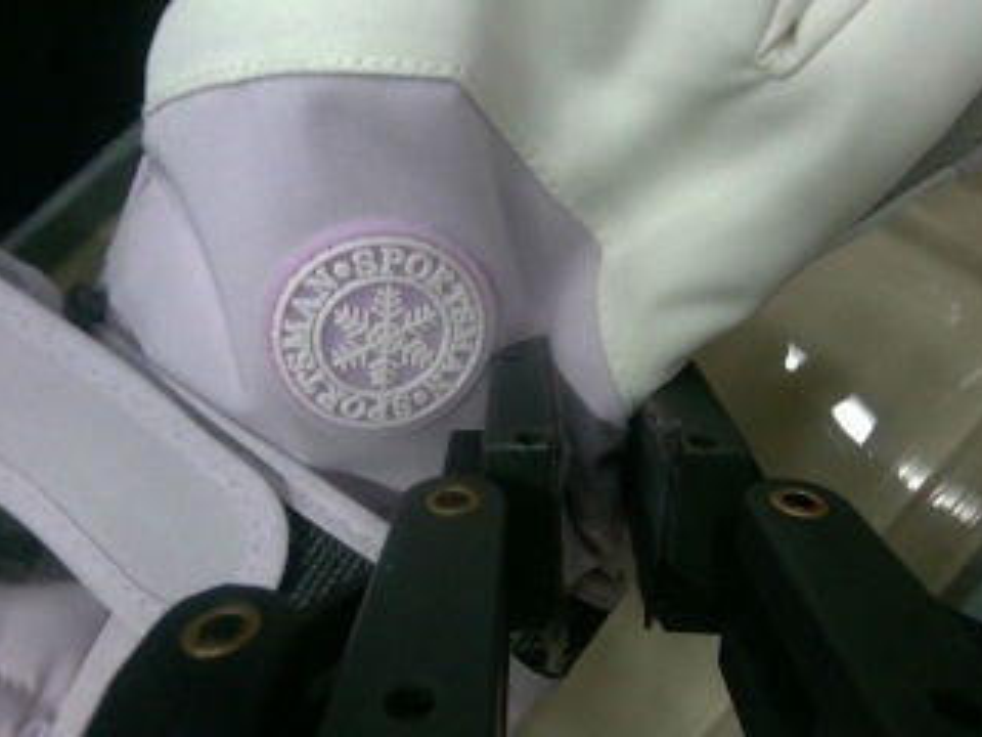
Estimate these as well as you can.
required jaw opening for the round snowflake badge (millimetres):
27
camera depth of the round snowflake badge (millimetres):
86
